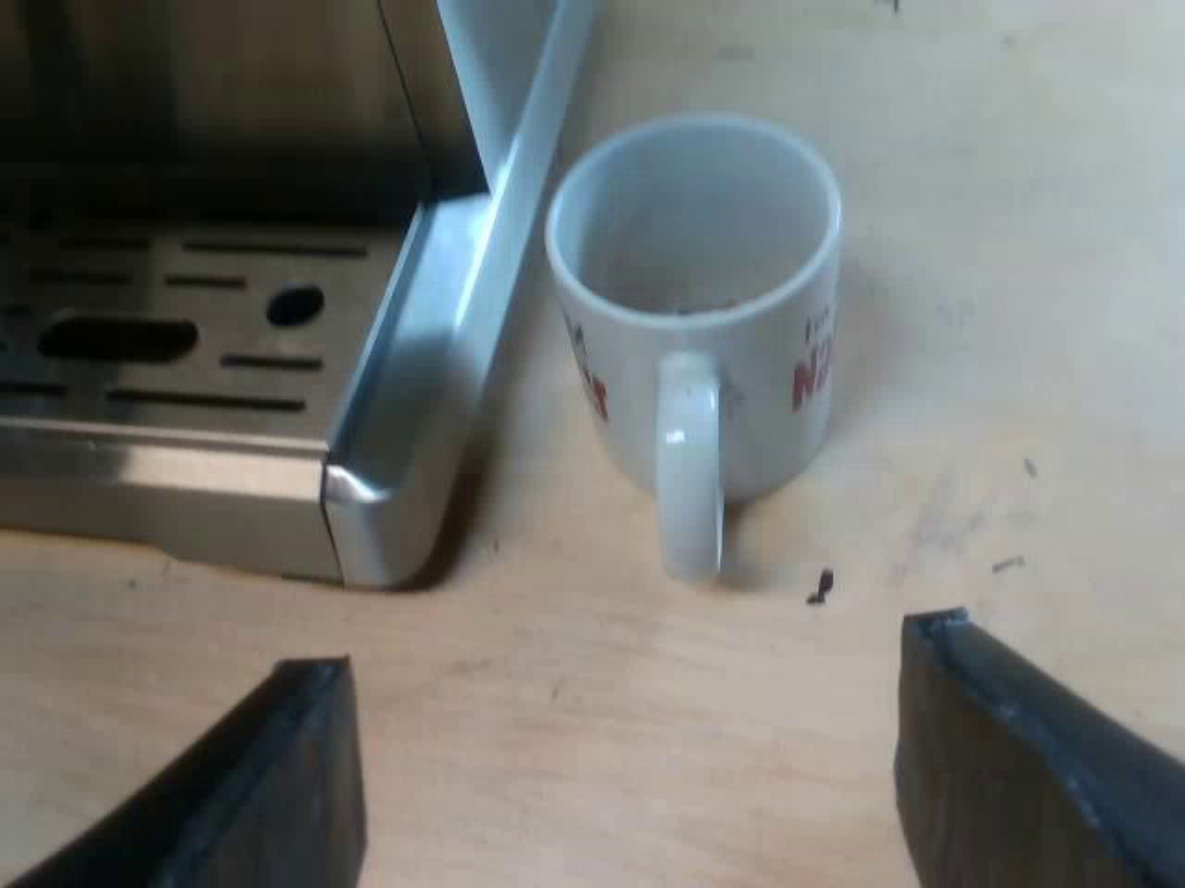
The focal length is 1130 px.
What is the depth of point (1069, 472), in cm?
36.4
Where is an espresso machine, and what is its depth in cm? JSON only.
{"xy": [223, 111], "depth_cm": 37.9}
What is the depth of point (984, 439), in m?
0.37
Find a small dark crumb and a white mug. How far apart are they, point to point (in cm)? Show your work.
Small dark crumb: pixel (823, 587), depth ≈ 35.1 cm
White mug: pixel (695, 278), depth ≈ 37.5 cm
Offset in the image plane ≈ 10.7 cm
Depth offset = 37.5 − 35.1 = 2.4 cm
Distance = √(offset in the image plane² + depth offset²) = √(10.7² + 2.4²) = 11.0 cm
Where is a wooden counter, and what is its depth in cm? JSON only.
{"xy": [556, 703], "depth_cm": 34.1}
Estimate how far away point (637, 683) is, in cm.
34.1
